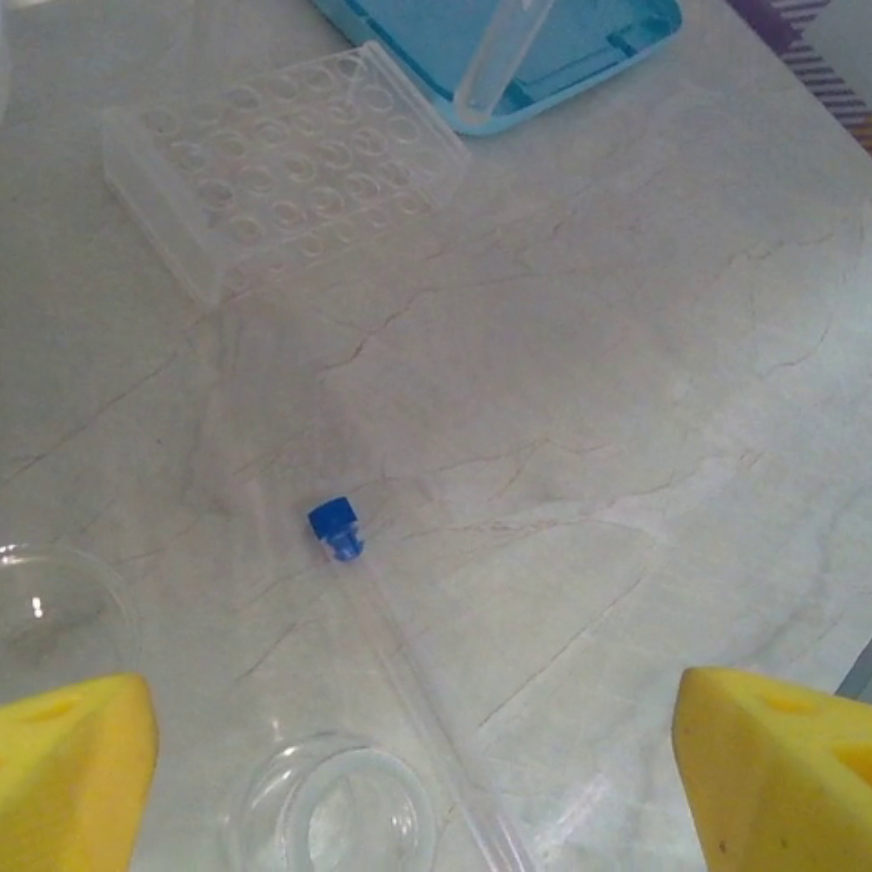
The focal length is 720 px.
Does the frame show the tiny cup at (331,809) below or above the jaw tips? In the frame, the tiny cup at (331,809) is below the jaw tips.
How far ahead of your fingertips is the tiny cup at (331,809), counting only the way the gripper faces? Estimated 8.0 cm.
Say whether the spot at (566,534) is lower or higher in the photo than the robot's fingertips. In the photo, the spot at (566,534) appears higher than the robot's fingertips.
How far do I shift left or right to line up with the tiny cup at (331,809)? 2.4 cm to the left or so.
